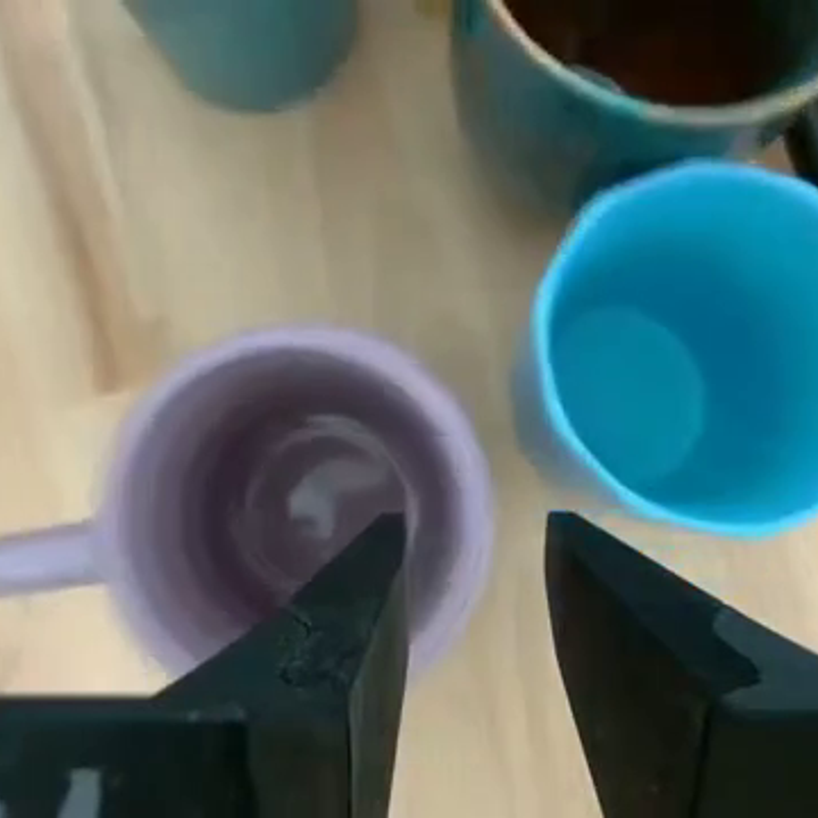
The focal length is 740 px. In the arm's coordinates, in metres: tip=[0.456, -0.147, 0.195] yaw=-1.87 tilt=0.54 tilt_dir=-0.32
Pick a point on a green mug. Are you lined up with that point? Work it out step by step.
Green mug: at (610, 89)
Going straight down, the gripper lands at: (465, 539)
Error right in the image ~ 0.032 m
Error up in the image ~ 0.097 m
Image right, in the arm's axes = (cos(yaw), sin(yaw)) = (cos(-1.87), sin(-1.87)) = (-0.295, -0.956)
Image up, in the arm's axes = (-sin(yaw), cos(yaw)) = (0.956, -0.295)
Move = error right * image right + error up * image up = 0.032 * (-0.295, -0.956) + 0.097 * (0.956, -0.295) = (0.083, -0.059) m
Target = tip + move = (0.456, -0.147) + (0.083, -0.059) = (0.539, -0.206) m
Length of the move = sqrt(0.083**2 + (-0.059)**2) = 0.102 m
Lined up (within 0.02 m)? 0.102 >= 0.02, so no
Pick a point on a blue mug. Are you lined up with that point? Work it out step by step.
Blue mug: at (746, 455)
Going straight down, the gripper lands at: (465, 539)
Error right in the image ~ 0.085 m
Error up in the image ~ 0.024 m
Image right, in the arm's axes = (cos(yaw), sin(yaw)) = (cos(-1.87), sin(-1.87)) = (-0.295, -0.956)
Image up, in the arm's axes = (-sin(yaw), cos(yaw)) = (0.956, -0.295)
Move = error right * image right + error up * image up = 0.085 * (-0.295, -0.956) + 0.024 * (0.956, -0.295) = (-0.002, -0.088) m
Target = tip + move = (0.456, -0.147) + (-0.002, -0.088) = (0.454, -0.235) m
Length of the move = sqrt((-0.002)**2 + (-0.088)**2) = 0.088 m
Lined up (within 0.02 m)? 0.088 >= 0.02, so no
